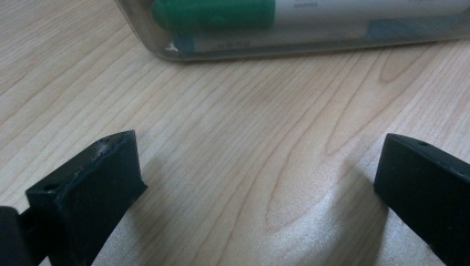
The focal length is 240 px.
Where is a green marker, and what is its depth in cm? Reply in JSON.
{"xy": [215, 12], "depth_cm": 9.5}
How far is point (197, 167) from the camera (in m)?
0.102
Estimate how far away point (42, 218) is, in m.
0.054
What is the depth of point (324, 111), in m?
0.114
